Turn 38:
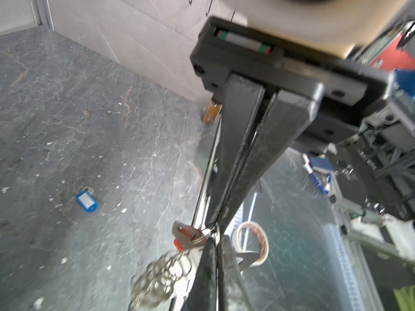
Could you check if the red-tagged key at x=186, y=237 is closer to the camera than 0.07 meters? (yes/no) no
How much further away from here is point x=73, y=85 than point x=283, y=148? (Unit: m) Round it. about 0.45 meters
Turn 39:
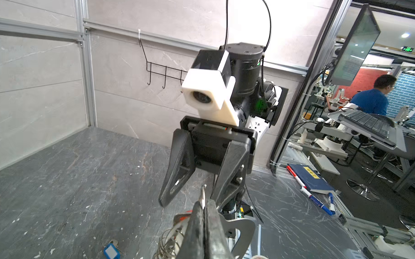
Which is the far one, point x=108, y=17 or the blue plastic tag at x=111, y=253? point x=108, y=17
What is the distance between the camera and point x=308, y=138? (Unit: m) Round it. about 1.18 meters
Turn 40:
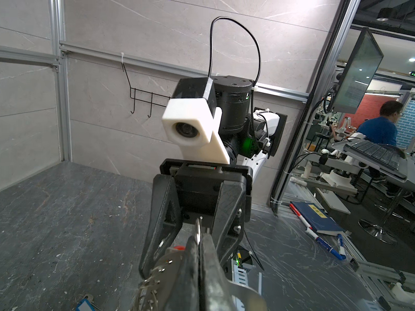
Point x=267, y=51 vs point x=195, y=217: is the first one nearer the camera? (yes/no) no
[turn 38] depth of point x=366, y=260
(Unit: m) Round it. about 0.56 meters
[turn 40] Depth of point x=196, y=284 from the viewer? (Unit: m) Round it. about 0.07 meters
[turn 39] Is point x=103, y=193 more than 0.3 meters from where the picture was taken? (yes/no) yes
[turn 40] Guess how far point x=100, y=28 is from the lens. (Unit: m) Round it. about 0.65 meters
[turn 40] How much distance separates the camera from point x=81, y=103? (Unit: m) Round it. about 0.76 meters
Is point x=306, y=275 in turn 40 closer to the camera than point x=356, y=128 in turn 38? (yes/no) no
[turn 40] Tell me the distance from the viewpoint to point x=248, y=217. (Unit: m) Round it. about 0.19 meters
